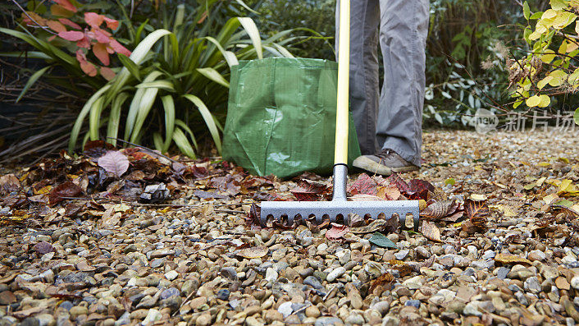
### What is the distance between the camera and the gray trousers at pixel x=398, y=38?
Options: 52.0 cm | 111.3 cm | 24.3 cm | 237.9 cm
237.9 cm

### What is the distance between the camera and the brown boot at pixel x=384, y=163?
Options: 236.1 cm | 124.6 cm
236.1 cm

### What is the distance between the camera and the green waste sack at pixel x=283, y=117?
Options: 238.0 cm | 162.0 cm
238.0 cm

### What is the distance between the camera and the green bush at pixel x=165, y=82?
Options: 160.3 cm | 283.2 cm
283.2 cm

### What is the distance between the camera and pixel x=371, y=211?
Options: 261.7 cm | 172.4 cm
172.4 cm

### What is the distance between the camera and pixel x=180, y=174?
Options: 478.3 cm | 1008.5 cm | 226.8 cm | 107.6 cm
226.8 cm

